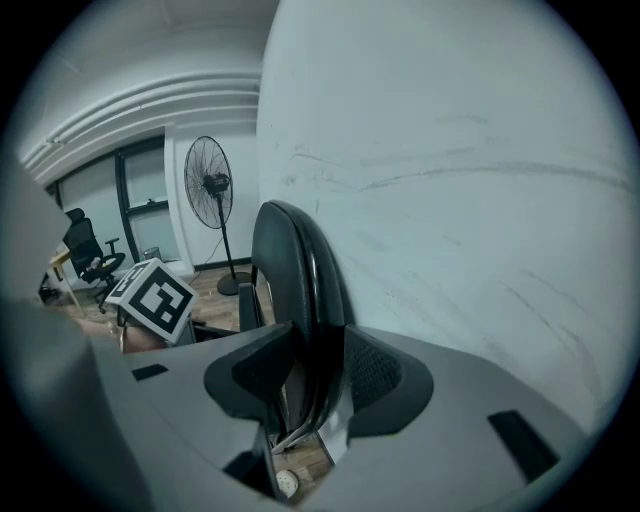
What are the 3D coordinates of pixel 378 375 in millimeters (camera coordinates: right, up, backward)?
(29, -61, -61)

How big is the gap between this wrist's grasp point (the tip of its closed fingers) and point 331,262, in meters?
0.049

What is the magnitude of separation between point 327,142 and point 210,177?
1.408 m

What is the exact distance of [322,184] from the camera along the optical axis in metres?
0.125

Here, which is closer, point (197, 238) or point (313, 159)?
point (313, 159)

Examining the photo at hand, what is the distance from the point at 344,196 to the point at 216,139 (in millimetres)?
1989

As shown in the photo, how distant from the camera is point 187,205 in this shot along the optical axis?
1.336 metres

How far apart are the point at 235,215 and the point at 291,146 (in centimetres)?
173.1

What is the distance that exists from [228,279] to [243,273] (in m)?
0.185

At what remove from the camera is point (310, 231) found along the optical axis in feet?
0.377

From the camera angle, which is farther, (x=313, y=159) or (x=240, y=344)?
(x=313, y=159)

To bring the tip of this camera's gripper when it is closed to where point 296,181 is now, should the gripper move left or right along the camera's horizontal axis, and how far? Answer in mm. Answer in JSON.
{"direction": "left", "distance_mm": 24}

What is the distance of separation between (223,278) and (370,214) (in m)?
1.860

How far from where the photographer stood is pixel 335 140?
0.097 m

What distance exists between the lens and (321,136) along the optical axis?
114 mm

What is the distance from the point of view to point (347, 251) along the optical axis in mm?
104

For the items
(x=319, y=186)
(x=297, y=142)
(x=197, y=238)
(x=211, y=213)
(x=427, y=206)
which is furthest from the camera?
(x=197, y=238)

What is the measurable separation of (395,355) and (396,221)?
0.200ft

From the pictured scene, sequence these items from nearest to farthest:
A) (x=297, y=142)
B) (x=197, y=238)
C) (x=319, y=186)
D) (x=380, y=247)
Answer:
1. (x=380, y=247)
2. (x=319, y=186)
3. (x=297, y=142)
4. (x=197, y=238)

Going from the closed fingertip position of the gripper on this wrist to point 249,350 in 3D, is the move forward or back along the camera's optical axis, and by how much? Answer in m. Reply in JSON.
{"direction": "back", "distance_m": 0.045}

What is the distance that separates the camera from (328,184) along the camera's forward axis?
0.380 feet

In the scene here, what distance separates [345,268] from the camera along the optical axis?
3.92 inches

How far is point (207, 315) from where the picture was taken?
1.087 m

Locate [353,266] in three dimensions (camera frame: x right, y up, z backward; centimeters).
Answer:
(2.3, -0.9, -10.0)

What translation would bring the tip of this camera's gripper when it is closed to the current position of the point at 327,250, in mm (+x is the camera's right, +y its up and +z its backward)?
(13, 55, 0)

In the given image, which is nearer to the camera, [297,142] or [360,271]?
[360,271]

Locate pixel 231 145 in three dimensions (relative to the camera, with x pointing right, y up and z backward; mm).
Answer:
(-964, 1185, -1312)
